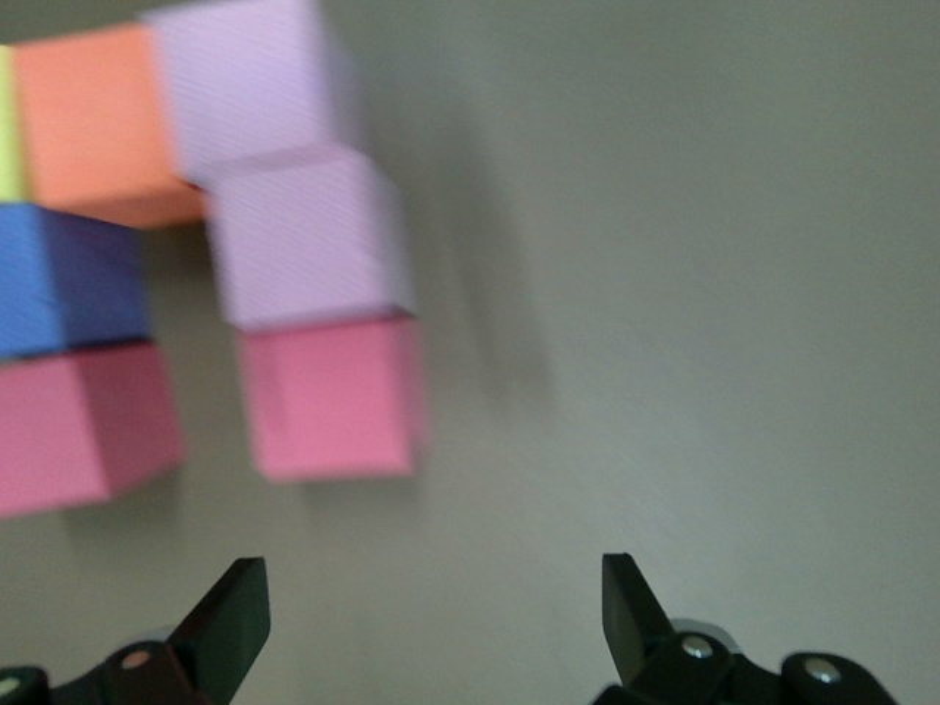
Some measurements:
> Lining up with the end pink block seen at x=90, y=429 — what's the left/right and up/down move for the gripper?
I'd say 14.9 cm to the left and 2.0 cm up.
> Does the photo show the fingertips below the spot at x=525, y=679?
No.
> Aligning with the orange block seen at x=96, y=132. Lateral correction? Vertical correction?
Move 13.6 cm to the left and 13.9 cm up to align with the orange block seen at x=96, y=132.
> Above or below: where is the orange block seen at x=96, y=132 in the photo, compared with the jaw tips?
In the photo, the orange block seen at x=96, y=132 is above the jaw tips.
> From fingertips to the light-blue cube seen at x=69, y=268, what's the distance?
Around 20.6 cm to the light-blue cube seen at x=69, y=268.
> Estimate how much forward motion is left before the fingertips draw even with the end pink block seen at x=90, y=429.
Approx. 7.7 cm.
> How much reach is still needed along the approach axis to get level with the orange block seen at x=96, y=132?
Around 7.4 cm forward.
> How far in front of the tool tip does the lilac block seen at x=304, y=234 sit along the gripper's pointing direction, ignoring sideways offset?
5.5 cm or so.
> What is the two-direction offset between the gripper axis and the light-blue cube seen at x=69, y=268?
The sideways and vertical offset from the gripper's axis to the light-blue cube seen at x=69, y=268 is 16.3 cm to the left and 8.7 cm up.
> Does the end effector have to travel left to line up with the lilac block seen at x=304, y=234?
Yes
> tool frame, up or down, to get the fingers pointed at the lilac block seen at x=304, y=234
For pointing at the lilac block seen at x=304, y=234, the required vertical shift in the gripper's frame is up.
